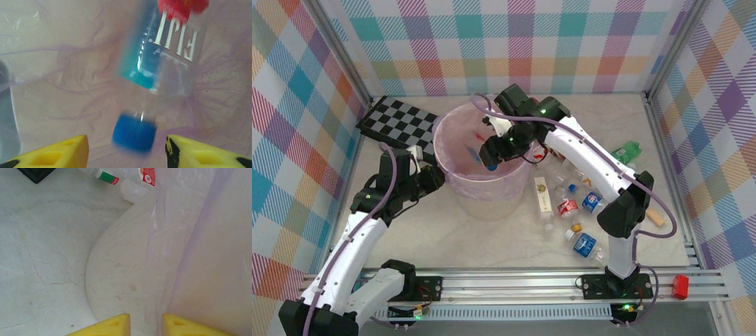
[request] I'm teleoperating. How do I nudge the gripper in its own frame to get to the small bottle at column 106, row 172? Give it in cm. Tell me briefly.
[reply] Estimate: 5.6 cm left, 6.6 cm up and 22.2 cm forward.
